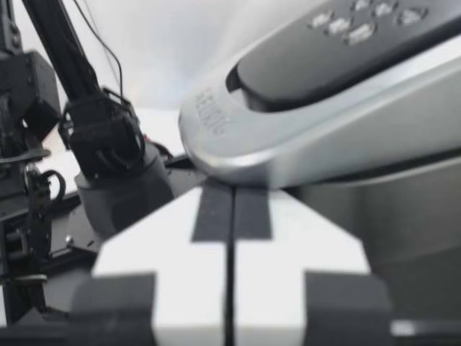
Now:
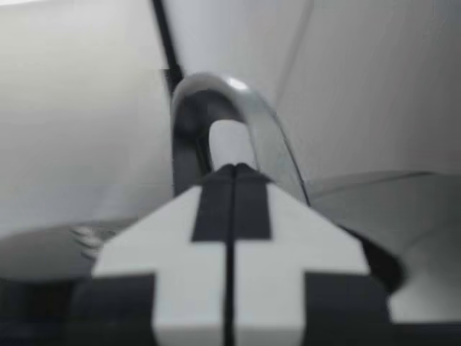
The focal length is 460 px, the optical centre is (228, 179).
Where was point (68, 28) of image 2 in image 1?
out of view
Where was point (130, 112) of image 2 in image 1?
out of view
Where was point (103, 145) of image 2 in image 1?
out of view
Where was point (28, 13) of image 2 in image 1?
out of view
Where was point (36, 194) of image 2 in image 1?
[170, 20]
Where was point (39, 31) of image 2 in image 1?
out of view
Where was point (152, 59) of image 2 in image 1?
out of view
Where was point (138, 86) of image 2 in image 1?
out of view
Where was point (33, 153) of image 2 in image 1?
out of view
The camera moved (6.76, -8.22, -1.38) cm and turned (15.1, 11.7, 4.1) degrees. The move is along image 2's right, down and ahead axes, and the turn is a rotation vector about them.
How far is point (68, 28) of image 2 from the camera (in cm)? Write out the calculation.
Same point in image 1: out of view, so can't triangulate
Estimated depth ≈ 77.5 cm
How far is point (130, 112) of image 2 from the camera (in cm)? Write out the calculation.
Same point in image 1: out of view, so can't triangulate
Estimated depth ≈ 81.6 cm
